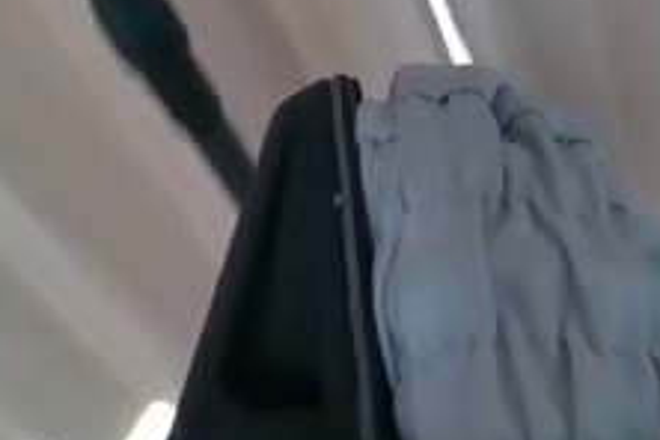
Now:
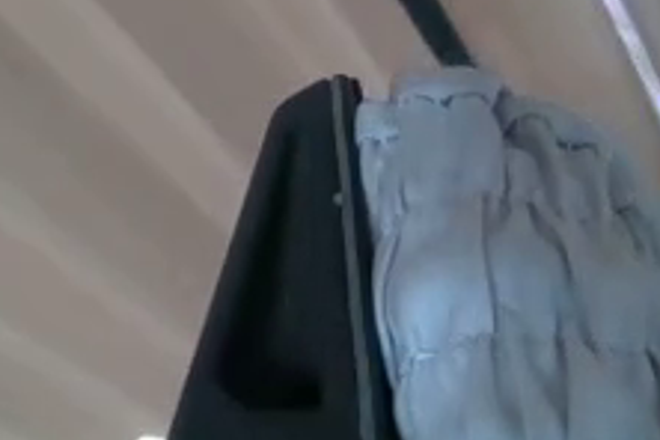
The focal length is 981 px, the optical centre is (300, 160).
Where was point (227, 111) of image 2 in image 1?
[29, 169]
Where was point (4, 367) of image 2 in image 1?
out of view
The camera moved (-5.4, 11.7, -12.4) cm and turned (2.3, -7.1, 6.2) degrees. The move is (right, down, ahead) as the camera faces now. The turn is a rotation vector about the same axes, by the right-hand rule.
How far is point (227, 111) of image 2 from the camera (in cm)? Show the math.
Match in image 1: (29, 169)
Lens distortion: small
With the camera's turn undone = (29, 169) rotated by (-2.3, 7.1, -6.2) degrees = (160, 230)
Parallax in y = 230 − 111 = 119 px
Pixels from centre = 230 − 160 = 70 px
Depth = (focal length × move down − pixels from centre × move ahead) / parallax = (981 × 11.7 − 70 × (-12.4)) / 119 = (11477.7 − (-868)) / 119 = 12345.7 / 119 = 103.7 cm
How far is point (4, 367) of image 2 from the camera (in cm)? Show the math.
Match in image 1: out of view, so can't triangulate
Estimated depth ≈ 130.9 cm
